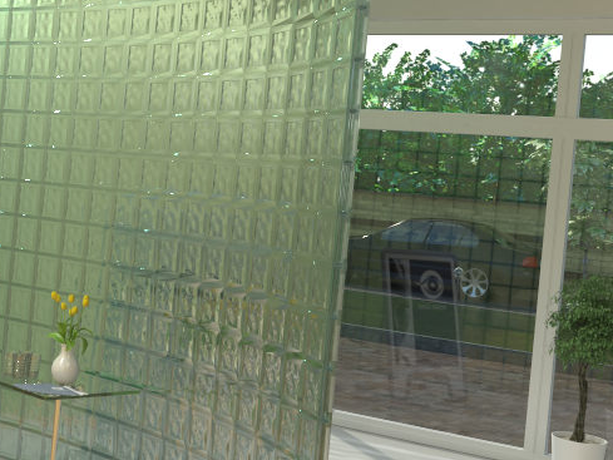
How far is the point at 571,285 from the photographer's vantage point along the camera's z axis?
705cm

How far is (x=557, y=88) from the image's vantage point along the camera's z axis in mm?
7596

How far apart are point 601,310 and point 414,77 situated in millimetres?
2305

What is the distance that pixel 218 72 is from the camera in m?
5.30

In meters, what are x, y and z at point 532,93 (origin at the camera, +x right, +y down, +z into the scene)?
(1.52, -0.93, 7.67)

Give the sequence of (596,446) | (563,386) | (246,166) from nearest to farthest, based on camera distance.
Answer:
(246,166) → (596,446) → (563,386)

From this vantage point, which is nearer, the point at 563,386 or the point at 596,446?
the point at 596,446

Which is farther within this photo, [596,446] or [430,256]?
[430,256]

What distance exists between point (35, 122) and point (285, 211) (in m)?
2.16

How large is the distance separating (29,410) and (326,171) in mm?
2723

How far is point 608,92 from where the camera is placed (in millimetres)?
7438

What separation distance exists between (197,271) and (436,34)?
3.42m

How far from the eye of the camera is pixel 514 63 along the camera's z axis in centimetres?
773

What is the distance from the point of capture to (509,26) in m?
7.73

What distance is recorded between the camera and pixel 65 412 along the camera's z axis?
603 centimetres

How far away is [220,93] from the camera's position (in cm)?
528

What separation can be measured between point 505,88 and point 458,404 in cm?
221

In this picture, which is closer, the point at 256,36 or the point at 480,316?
the point at 256,36

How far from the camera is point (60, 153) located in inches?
241

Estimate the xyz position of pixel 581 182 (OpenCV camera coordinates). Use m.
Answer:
(1.80, -0.32, 7.51)

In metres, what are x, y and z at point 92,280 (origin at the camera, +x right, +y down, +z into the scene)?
(-1.16, 0.27, 5.94)

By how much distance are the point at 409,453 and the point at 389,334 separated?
35.8 inches

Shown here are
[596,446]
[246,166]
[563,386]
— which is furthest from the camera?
[563,386]
